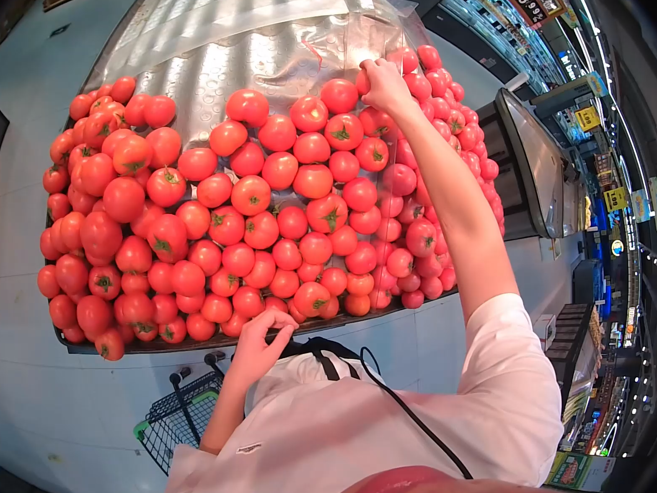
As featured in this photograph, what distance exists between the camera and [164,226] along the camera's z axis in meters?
0.35

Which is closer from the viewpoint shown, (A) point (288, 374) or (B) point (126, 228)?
(B) point (126, 228)

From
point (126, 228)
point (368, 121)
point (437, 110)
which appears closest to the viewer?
point (126, 228)

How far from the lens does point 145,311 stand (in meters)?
0.37

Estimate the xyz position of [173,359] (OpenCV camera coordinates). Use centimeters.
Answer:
(-85.4, 62.6, 113.6)

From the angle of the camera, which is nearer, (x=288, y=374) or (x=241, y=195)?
(x=241, y=195)

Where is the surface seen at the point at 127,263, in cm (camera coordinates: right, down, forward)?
(-35.3, 2.8, 35.2)

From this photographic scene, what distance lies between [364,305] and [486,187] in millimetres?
548

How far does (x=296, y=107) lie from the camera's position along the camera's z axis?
0.43 meters

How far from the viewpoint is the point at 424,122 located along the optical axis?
0.35 metres

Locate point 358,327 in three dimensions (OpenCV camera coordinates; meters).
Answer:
(0.193, 0.515, 1.594)

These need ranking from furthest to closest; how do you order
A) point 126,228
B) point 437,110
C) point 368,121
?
point 437,110, point 368,121, point 126,228

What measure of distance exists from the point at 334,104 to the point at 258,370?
49.0 centimetres

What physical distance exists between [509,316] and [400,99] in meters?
0.36

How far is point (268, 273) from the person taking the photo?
51.5 centimetres

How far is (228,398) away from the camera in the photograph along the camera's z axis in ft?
1.13

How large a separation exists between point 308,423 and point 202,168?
426mm

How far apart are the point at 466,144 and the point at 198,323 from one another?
2.759 ft

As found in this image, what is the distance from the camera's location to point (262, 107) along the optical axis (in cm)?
38.7

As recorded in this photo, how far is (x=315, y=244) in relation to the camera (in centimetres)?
53.1

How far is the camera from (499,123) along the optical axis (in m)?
1.75

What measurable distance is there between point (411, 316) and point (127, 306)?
1.76 metres

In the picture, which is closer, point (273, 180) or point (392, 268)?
point (273, 180)
